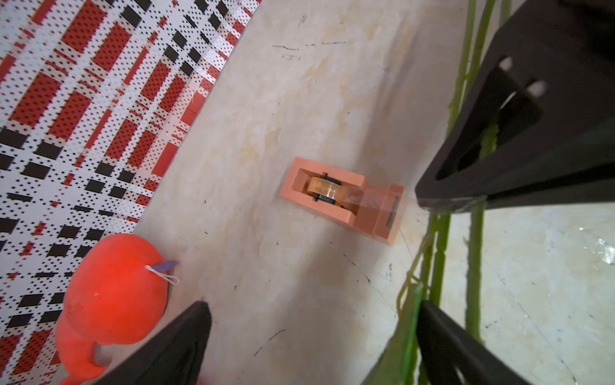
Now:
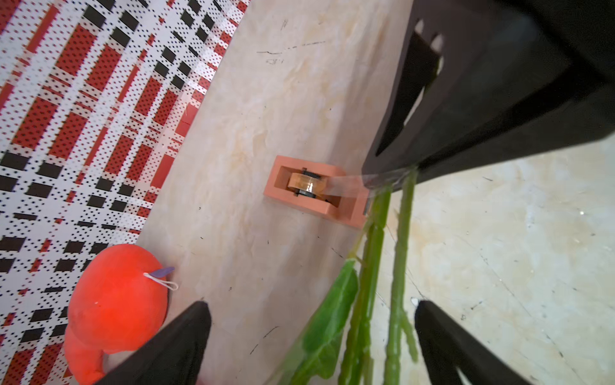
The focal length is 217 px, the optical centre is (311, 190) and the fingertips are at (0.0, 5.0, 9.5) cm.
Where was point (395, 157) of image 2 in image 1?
[467, 186]
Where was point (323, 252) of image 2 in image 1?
[335, 258]
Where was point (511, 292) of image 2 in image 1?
[527, 314]
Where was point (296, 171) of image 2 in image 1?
[316, 176]
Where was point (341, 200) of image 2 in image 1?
[360, 208]
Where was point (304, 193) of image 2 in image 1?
[324, 199]
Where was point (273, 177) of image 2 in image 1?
[290, 179]
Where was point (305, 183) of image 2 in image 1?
[326, 189]
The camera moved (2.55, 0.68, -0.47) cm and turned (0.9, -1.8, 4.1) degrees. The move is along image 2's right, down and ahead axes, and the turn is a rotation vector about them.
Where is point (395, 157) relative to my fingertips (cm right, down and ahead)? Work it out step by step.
Same point in image 1: (467, 186)
Lens distortion: small
Corrected for the turn = (467, 186) rotated by (-0.9, 1.8, -4.1) degrees = (477, 178)
Shift in x = 477 - 395 = 82 px
Pixels from centre = 477 - 311 = 166 px
Depth = (focal length * move right - pixels from centre * move ahead) / shift = (217 * 2.55 - 166 * (-0.47)) / 82 = (553.35 - (-78.02)) / 82 = 631.37 / 82 = 7.7 cm
Right of the camera = (x - centre x) * depth / focal length = (395 - 311) * 7.7 / 217 = 3.0 cm
Down from the camera = (y - centre y) * depth / focal length = (157 - 190) * 7.7 / 217 = -1.2 cm
Offset = (right, down, depth) - fingertips = (3.0, -1.2, 7.7) - (0.0, 5.0, 9.5) = (3.0, -6.2, -1.8) cm
Would the fingertips close on that exact spot? no
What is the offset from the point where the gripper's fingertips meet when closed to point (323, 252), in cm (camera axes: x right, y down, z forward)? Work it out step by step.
Same point in image 1: (335, 258)
Lens distortion: small
Corrected for the turn = (335, 258) rotated by (-0.9, 1.8, -4.1) degrees = (347, 260)
Shift in x = 347 - 323 = 24 px
Pixels from centre = 347 - 311 = 36 px
Depth = (focal length * move right - pixels from centre * move ahead) / shift = (217 * 2.55 - 36 * (-0.47)) / 24 = (553.35 - (-16.92)) / 24 = 570.27 / 24 = 23.8 cm
Right of the camera ≈ 1.4 cm
Down from the camera ≈ 6.4 cm
Offset = (right, down, depth) - fingertips = (1.4, 6.4, 23.8) - (0.0, 5.0, 9.5) = (1.4, 1.4, 14.3) cm
Would the fingertips close on that exact spot? no
